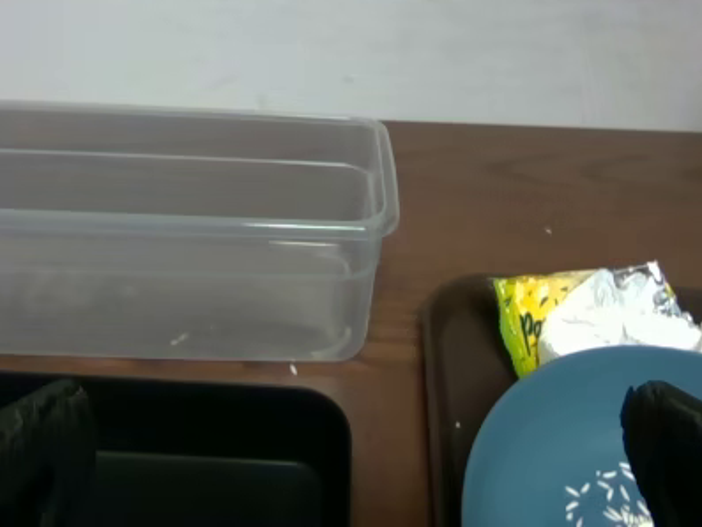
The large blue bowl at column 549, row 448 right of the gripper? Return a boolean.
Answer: true
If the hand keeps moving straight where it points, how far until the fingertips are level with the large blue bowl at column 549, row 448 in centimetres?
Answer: Along the gripper's pointing direction, the large blue bowl at column 549, row 448 lies ahead of the fingertips by 11.3 cm.
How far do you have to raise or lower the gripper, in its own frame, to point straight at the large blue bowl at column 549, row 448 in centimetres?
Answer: In the eye-in-hand camera, the up/down gap between the gripper's aim and the large blue bowl at column 549, row 448 is 13.7 cm down.
